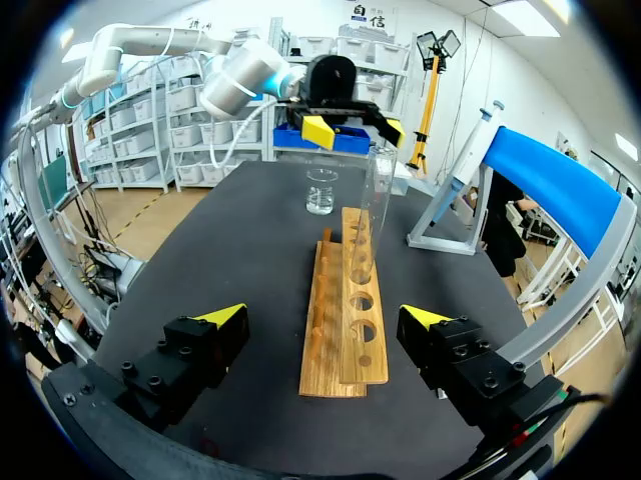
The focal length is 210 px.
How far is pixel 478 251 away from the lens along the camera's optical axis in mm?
391

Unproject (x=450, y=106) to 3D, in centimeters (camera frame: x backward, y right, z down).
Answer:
(-178.0, 143.7, -145.6)

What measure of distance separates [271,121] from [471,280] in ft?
6.09

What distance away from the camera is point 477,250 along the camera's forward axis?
39.3 centimetres

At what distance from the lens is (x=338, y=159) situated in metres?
2.09

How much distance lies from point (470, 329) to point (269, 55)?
1.501 ft

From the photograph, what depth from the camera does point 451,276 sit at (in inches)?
12.86

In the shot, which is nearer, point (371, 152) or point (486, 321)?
point (371, 152)

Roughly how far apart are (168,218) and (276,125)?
4.612ft

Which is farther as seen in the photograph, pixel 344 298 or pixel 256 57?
pixel 256 57

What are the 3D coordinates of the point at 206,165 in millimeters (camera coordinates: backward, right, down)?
(-1848, -1208, -697)

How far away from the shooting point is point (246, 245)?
350 mm

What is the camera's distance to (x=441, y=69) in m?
1.21

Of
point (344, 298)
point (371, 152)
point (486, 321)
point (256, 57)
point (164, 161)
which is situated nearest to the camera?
point (371, 152)

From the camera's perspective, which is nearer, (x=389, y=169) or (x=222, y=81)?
(x=389, y=169)

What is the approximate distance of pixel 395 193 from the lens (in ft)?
1.89

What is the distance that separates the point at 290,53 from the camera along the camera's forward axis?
1446mm

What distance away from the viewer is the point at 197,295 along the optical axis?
0.831 ft

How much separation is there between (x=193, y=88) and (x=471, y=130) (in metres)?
3.13

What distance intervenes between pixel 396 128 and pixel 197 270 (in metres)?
0.35

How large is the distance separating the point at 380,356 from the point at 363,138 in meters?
1.78

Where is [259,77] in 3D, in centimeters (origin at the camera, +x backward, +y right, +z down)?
(-30.0, -12.0, -28.9)

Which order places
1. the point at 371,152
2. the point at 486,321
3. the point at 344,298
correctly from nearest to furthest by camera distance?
the point at 371,152, the point at 344,298, the point at 486,321
